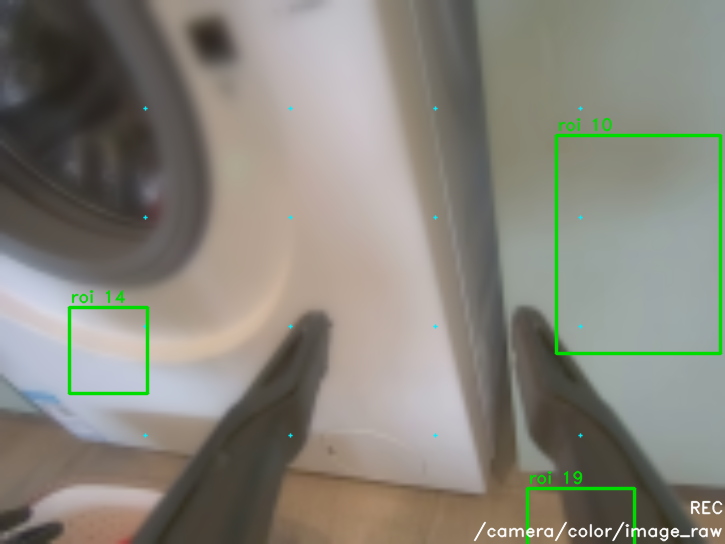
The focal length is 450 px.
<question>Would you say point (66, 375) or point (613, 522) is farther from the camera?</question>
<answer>point (66, 375)</answer>
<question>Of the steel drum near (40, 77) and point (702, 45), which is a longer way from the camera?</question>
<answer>steel drum near (40, 77)</answer>
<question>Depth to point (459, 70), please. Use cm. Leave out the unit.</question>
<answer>20.9</answer>
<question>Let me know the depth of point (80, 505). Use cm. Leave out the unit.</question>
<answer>49.2</answer>
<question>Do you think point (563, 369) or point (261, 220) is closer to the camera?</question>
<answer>point (563, 369)</answer>
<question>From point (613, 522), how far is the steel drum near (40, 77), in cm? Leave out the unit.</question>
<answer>71.9</answer>
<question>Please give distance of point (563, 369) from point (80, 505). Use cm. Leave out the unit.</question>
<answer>56.7</answer>
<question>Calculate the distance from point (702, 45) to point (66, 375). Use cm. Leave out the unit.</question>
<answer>65.4</answer>
